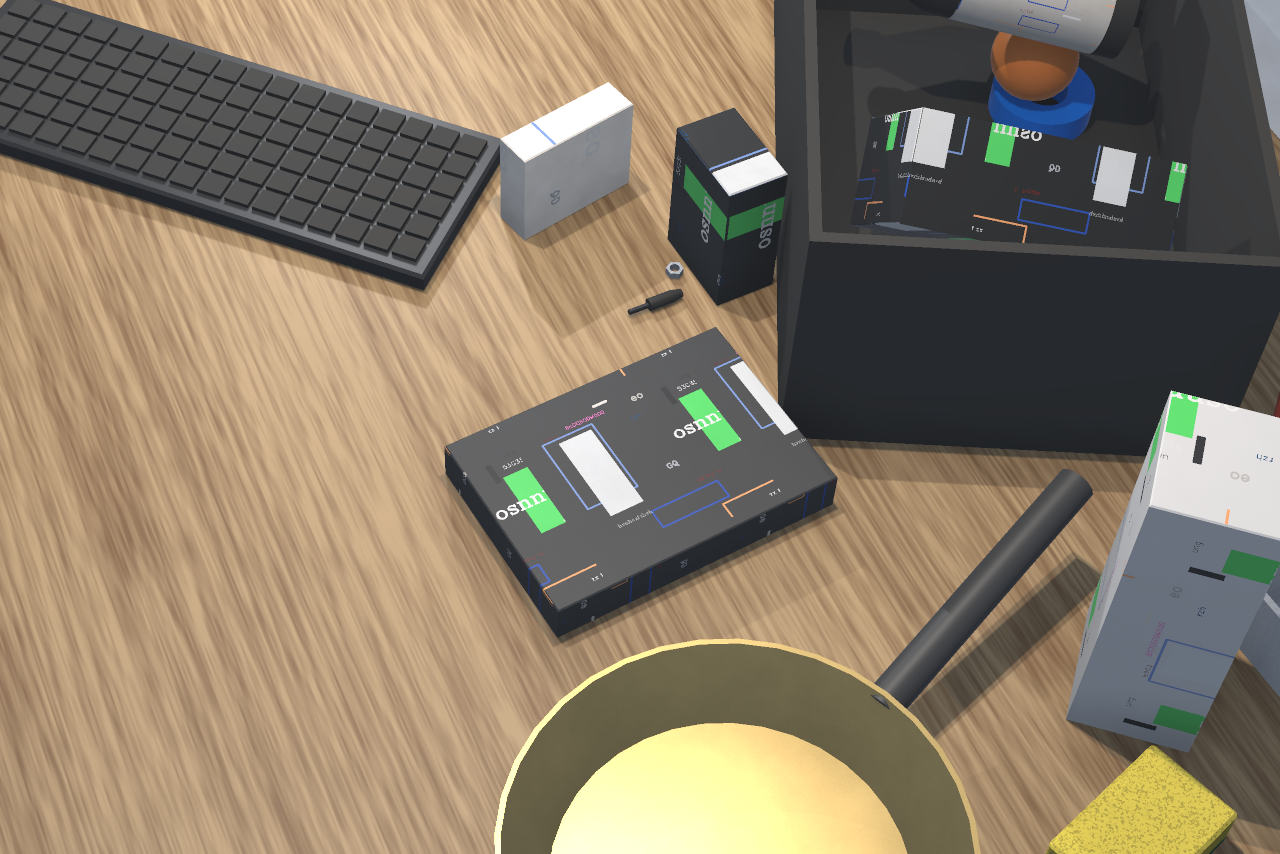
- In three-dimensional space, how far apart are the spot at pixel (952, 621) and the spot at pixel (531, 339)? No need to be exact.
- roughly 0.3 m
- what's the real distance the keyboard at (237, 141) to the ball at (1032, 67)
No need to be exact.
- roughly 0.5 m
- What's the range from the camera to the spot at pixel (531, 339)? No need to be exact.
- roughly 1.3 m
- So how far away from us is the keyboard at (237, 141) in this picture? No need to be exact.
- roughly 1.4 m
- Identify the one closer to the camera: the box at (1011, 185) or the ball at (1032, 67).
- the box
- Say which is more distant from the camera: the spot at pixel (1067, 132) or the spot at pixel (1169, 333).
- the spot at pixel (1067, 132)
